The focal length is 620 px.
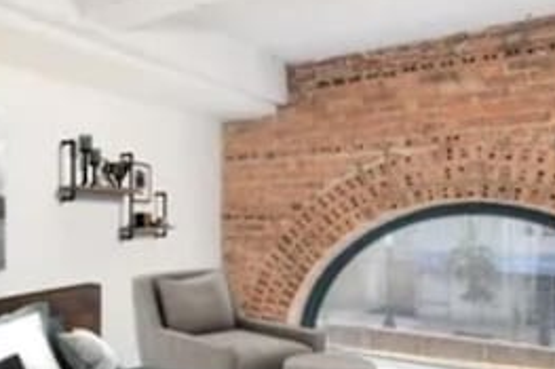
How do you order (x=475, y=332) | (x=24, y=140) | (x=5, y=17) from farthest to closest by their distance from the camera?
(x=475, y=332)
(x=24, y=140)
(x=5, y=17)

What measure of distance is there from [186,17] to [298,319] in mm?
2650

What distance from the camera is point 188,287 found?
14.3 ft

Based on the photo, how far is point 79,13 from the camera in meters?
2.91

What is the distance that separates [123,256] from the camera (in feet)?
13.7

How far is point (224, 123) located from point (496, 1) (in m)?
2.26

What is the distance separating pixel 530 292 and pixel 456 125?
127 cm

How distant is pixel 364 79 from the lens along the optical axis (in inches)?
191

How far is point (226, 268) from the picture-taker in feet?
17.5

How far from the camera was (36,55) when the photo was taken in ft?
10.3

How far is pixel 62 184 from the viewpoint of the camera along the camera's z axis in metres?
3.64

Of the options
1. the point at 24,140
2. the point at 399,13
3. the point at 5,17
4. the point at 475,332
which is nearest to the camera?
the point at 5,17

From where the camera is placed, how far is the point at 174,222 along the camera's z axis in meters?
4.71

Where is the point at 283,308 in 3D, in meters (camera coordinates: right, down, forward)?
(0.02, 1.01, 5.07)

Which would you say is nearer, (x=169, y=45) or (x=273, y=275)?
(x=169, y=45)

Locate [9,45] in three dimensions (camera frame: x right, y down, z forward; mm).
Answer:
(-1329, -695, 2918)

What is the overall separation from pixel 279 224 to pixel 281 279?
1.45ft

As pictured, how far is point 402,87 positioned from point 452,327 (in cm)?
181

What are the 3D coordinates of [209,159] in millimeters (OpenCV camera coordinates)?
(-596, -207, 5232)

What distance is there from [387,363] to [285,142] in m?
1.88

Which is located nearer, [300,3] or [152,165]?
[300,3]

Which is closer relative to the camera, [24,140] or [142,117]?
[24,140]

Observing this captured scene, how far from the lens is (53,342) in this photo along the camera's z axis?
3.00m
